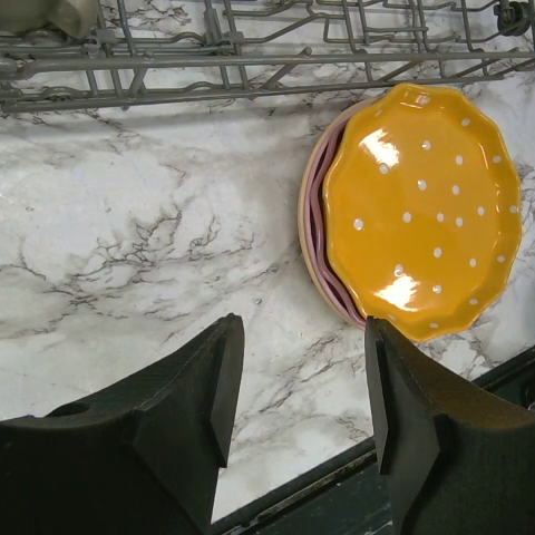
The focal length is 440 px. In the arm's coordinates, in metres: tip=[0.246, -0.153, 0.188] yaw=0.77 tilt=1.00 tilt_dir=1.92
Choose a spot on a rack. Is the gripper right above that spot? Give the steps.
Rack: pixel (105, 67)
Going straight down, the gripper lands at: (175, 301)
Offset right in the picture ≈ -0.051 m
Offset up in the picture ≈ 0.123 m
Picture right, in the arm's axes = (cos(yaw), sin(yaw)) = (cos(0.77), sin(0.77)) = (0.718, 0.696)
Picture up, in the arm's axes = (-sin(yaw), cos(yaw)) = (-0.696, 0.718)
Move = offset right × picture right + offset up × picture up = -0.051 × (0.718, 0.696) + 0.123 × (-0.696, 0.718) = (-0.122, 0.053) m
New position = tip + move = (0.246, -0.153) + (-0.122, 0.053) = (0.124, -0.100) m
Distance to move = √((-0.122)² + 0.053²) = 0.133 m
Lined up (within 0.02 m)? 0.133 ≥ 0.02, so no
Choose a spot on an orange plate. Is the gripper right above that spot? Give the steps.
Orange plate: pixel (422, 190)
Going straight down, the gripper lands at: (175, 301)
Offset right in the picture ≈ 0.178 m
Offset up in the picture ≈ 0.086 m
Picture right, in the arm's axes = (cos(yaw), sin(yaw)) = (cos(0.77), sin(0.77)) = (0.718, 0.696)
Picture up, in the arm's axes = (-sin(yaw), cos(yaw)) = (-0.696, 0.718)
Move = offset right × picture right + offset up × picture up = 0.178 × (0.718, 0.696) + 0.086 × (-0.696, 0.718) = (0.068, 0.186) m
New position = tip + move = (0.246, -0.153) + (0.068, 0.186) = (0.314, 0.033) m
Distance to move = √(0.068² + 0.186²) = 0.198 m
Lined up (within 0.02 m)? 0.198 ≥ 0.02, so no
